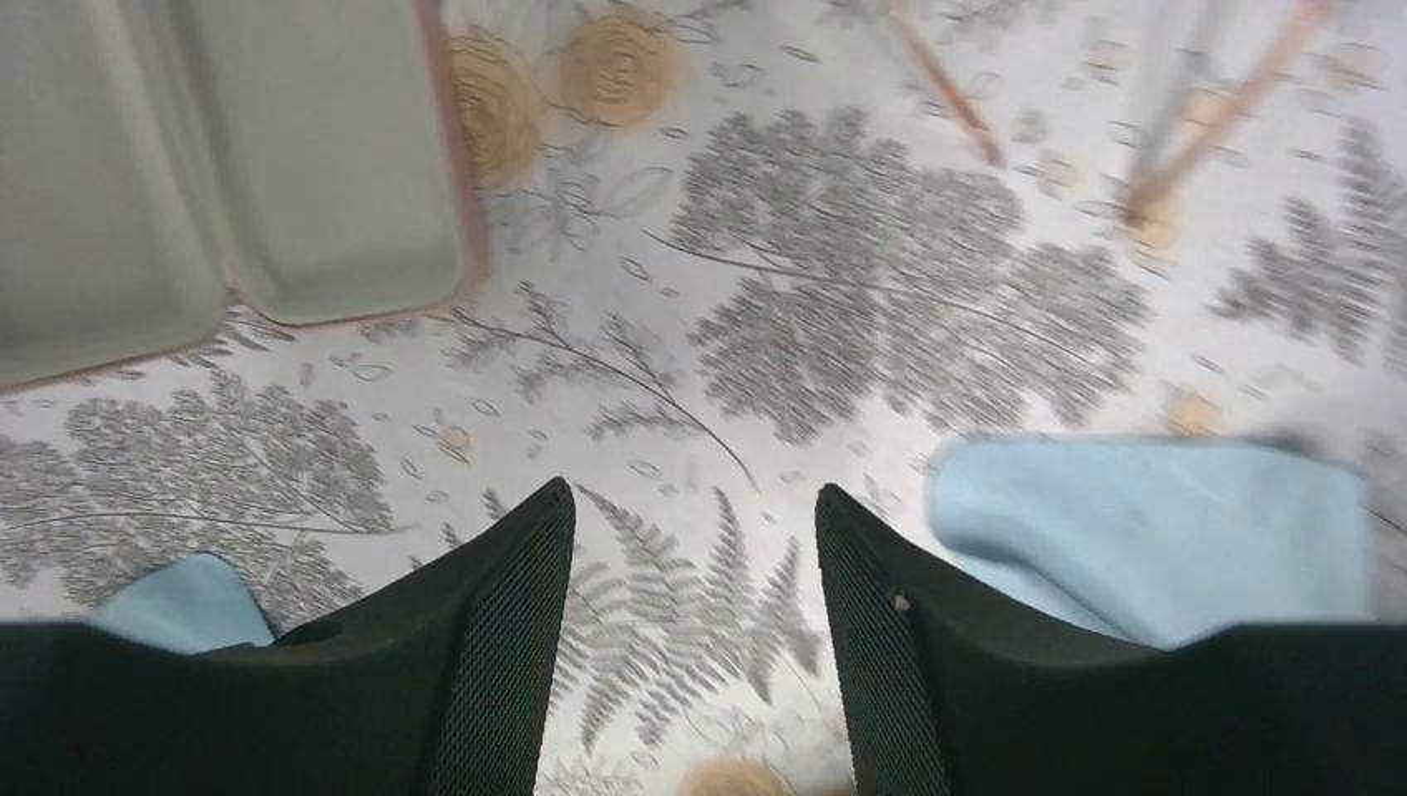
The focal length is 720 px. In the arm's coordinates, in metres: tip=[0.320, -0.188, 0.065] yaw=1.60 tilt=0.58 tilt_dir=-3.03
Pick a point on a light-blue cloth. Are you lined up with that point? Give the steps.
Light-blue cloth: at (1165, 539)
Going straight down, the gripper lands at: (711, 409)
Gap right in the picture ~ 0.134 m
Gap up in the picture ~ -0.036 m
Picture right, in the arm's axes = (cos(yaw), sin(yaw)) = (cos(1.60), sin(1.60)) = (-0.029, 1.000)
Picture up, in the arm's axes = (-sin(yaw), cos(yaw)) = (-1.000, -0.029)
Move = gap right * picture right + gap up * picture up = 0.134 * (-0.029, 1.000) + (-0.036) * (-1.000, -0.029) = (0.032, 0.135) m
Target = tip + move = (0.320, -0.188) + (0.032, 0.135) = (0.352, -0.053) m
Length of the move = sqrt(0.032**2 + 0.135**2) = 0.139 m
Lined up (within 0.02 m)? 0.139 >= 0.02, so no
